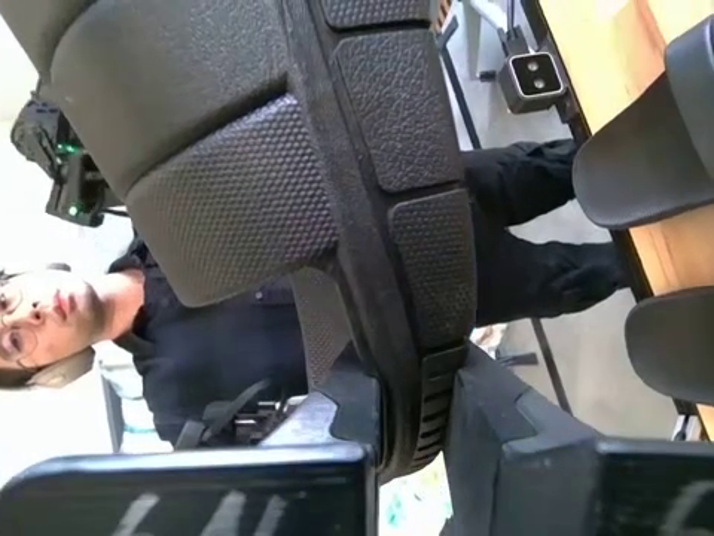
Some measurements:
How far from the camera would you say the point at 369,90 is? Depth: 83 mm.
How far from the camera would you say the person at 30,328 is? Depth: 700 mm.
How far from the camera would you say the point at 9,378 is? Depth: 731 mm.
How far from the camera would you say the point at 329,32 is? Depth: 81 mm.
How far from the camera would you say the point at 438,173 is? Depth: 86 mm.
